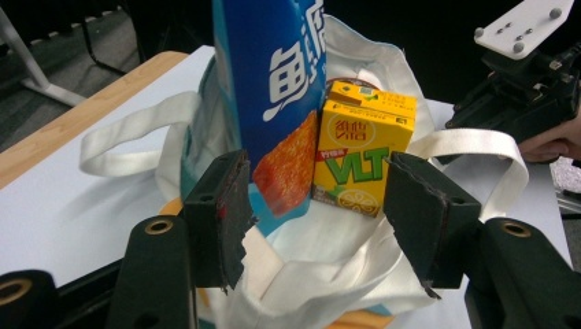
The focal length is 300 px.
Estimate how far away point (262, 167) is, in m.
0.18
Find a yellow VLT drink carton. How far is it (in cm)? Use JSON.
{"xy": [362, 147], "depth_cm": 22.2}
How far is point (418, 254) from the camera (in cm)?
8.4
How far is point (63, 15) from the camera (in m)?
1.86
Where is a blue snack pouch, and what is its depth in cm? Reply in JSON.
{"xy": [274, 89], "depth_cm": 16.0}
